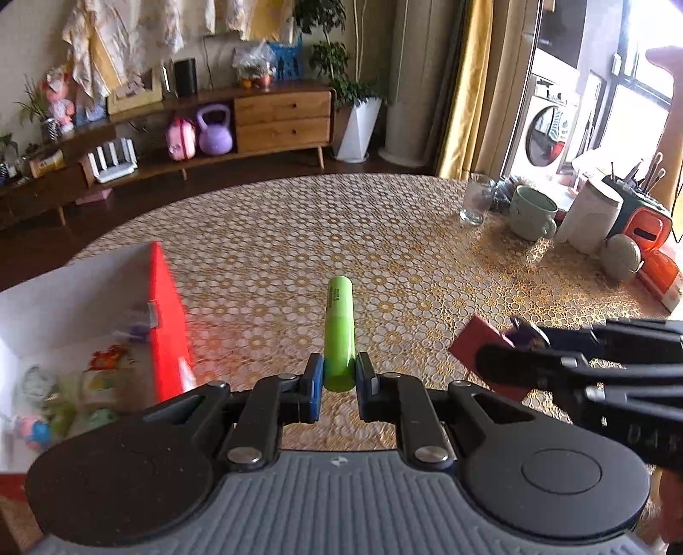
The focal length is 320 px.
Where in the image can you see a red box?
[169, 316]

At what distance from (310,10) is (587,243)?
157.3 cm

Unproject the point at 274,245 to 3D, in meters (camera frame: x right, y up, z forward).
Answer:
(-0.091, 0.055, 0.447)

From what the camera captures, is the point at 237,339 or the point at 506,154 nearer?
the point at 237,339

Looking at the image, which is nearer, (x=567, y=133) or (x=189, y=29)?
(x=189, y=29)

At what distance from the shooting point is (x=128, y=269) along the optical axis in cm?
27.6

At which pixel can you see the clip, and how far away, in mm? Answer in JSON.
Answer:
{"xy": [527, 331], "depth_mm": 144}

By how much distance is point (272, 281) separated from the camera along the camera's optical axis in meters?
0.395

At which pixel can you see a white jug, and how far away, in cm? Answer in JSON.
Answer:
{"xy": [591, 218], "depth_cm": 44.2}

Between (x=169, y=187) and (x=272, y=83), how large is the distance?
80.6 centimetres

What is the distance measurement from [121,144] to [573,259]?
1.941m

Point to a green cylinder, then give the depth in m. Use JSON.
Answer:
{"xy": [338, 333], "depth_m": 0.153}

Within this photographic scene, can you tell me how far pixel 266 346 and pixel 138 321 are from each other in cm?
14.9

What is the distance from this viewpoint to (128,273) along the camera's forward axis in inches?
10.94

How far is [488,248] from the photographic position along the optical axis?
1.568 ft

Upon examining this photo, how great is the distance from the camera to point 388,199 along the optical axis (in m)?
0.559

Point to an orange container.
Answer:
(647, 226)

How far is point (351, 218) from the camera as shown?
19.83 inches

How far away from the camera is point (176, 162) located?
1424mm

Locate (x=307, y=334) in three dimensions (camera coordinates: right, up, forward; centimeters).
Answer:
(-3.3, -5.3, 34.1)

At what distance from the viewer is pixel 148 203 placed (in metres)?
1.441

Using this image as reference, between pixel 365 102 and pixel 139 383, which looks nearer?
pixel 139 383

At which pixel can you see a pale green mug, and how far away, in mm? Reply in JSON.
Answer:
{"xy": [534, 214], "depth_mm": 460}
